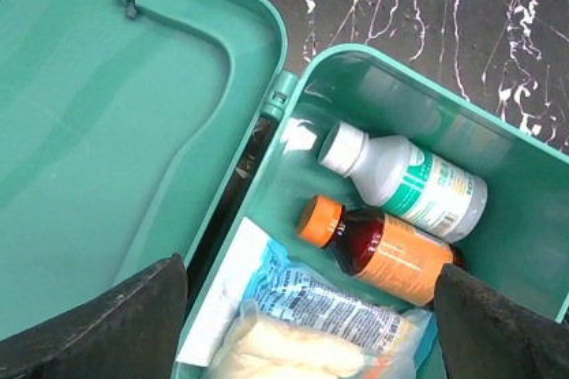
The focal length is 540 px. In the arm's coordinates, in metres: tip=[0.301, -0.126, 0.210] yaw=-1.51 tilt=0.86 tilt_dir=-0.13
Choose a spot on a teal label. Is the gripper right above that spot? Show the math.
Teal label: pixel (412, 179)
Spot straight below the gripper: (250, 230)
Gap right in the image ≈ 0.090 m
Gap up in the image ≈ 0.031 m
Image right, in the arm's axes = (cos(yaw), sin(yaw)) = (cos(-1.51), sin(-1.51)) = (0.061, -0.998)
Image up, in the arm's axes = (-sin(yaw), cos(yaw)) = (0.998, 0.061)
Move = gap right * image right + gap up * image up = 0.090 * (0.061, -0.998) + 0.031 * (0.998, 0.061) = (0.036, -0.088) m
New position = tip + move = (0.301, -0.126) + (0.036, -0.088) = (0.337, -0.214) m
Length of the move = sqrt(0.036^2 + (-0.088)^2) = 0.095 m
Lined up (within 0.02 m)? 0.095 >= 0.02, so no
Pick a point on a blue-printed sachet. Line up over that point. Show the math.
Blue-printed sachet: pixel (324, 306)
Spot straight below the gripper: (250, 230)
Gap right in the image ≈ 0.043 m
Gap up in the image ≈ -0.045 m
Image right, in the arm's axes = (cos(yaw), sin(yaw)) = (cos(-1.51), sin(-1.51)) = (0.061, -0.998)
Image up, in the arm's axes = (-sin(yaw), cos(yaw)) = (0.998, 0.061)
Move = gap right * image right + gap up * image up = 0.043 * (0.061, -0.998) + (-0.045) * (0.998, 0.061) = (-0.042, -0.046) m
New position = tip + move = (0.301, -0.126) + (-0.042, -0.046) = (0.259, -0.172) m
Length of the move = sqrt((-0.042)^2 + (-0.046)^2) = 0.062 m
Lined up before moving (within 0.02 m)? 0.062 >= 0.02, so no
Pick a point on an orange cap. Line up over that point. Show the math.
Orange cap: pixel (321, 221)
Spot straight below the gripper: (250, 230)
Gap right in the image ≈ 0.039 m
Gap up in the image ≈ 0.007 m
Image right, in the arm's axes = (cos(yaw), sin(yaw)) = (cos(-1.51), sin(-1.51)) = (0.061, -0.998)
Image up, in the arm's axes = (-sin(yaw), cos(yaw)) = (0.998, 0.061)
Move = gap right * image right + gap up * image up = 0.039 * (0.061, -0.998) + 0.007 * (0.998, 0.061) = (0.009, -0.038) m
New position = tip + move = (0.301, -0.126) + (0.009, -0.038) = (0.310, -0.164) m
Length of the move = sqrt(0.009^2 + (-0.038)^2) = 0.039 m
Lined up before moving (within 0.02 m)? 0.039 >= 0.02, so no
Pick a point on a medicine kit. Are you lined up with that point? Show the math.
Medicine kit: pixel (528, 231)
Spot straight below the gripper: (250, 230)
Gap right in the image ≈ 0.143 m
Gap up in the image ≈ 0.002 m
Image right, in the arm's axes = (cos(yaw), sin(yaw)) = (cos(-1.51), sin(-1.51)) = (0.061, -0.998)
Image up, in the arm's axes = (-sin(yaw), cos(yaw)) = (0.998, 0.061)
Move = gap right * image right + gap up * image up = 0.143 * (0.061, -0.998) + 0.002 * (0.998, 0.061) = (0.011, -0.143) m
New position = tip + move = (0.301, -0.126) + (0.011, -0.143) = (0.312, -0.269) m
Length of the move = sqrt(0.011^2 + (-0.143)^2) = 0.143 m
Lined up (within 0.02 m)? 0.143 >= 0.02, so no
